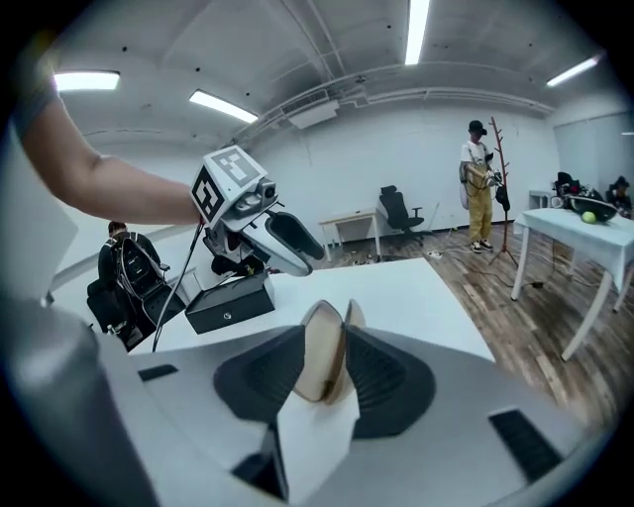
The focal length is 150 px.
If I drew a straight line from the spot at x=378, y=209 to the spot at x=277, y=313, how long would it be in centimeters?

328.0

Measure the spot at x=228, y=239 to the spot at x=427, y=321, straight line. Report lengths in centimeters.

36.9

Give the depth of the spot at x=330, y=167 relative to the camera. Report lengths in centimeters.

314.5

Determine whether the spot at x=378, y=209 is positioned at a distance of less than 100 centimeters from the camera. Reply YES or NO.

NO

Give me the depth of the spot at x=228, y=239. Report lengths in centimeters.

18.0

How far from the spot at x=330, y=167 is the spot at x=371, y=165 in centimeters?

92.5

